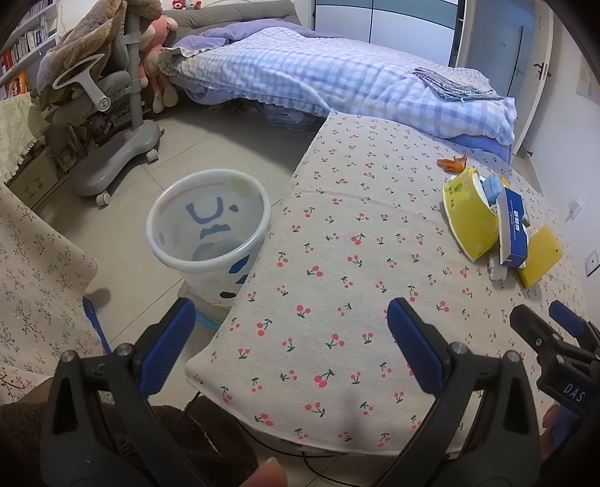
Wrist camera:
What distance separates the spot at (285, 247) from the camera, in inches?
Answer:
I'd estimate 10.5 in.
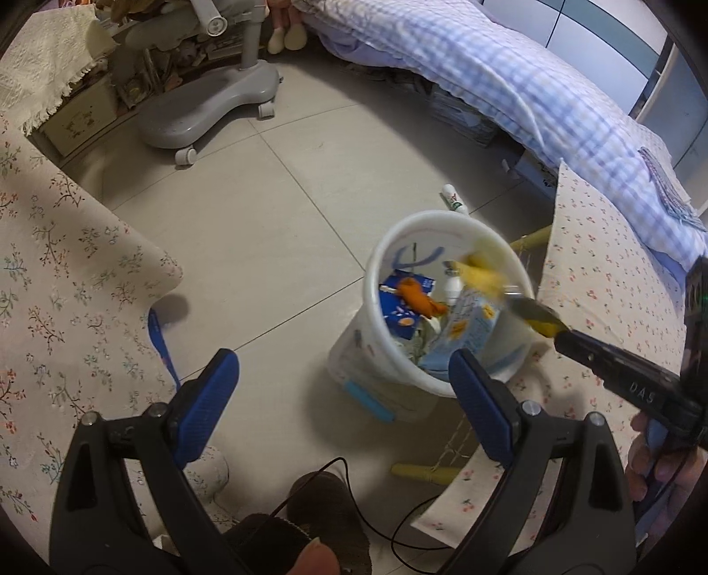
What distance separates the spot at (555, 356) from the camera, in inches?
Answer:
I'd estimate 8.2 in.
